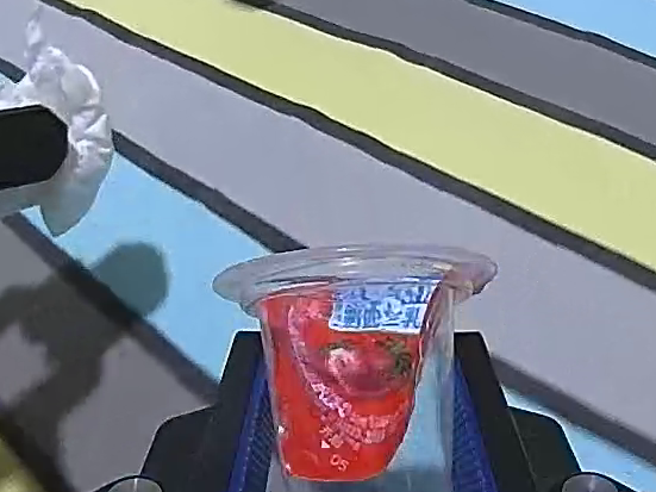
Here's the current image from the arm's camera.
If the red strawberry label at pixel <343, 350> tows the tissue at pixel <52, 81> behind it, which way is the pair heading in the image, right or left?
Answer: right
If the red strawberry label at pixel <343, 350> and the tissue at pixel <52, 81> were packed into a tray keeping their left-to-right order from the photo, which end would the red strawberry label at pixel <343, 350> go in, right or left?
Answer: right
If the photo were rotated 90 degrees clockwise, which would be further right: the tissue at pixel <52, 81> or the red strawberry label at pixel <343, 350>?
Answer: the tissue
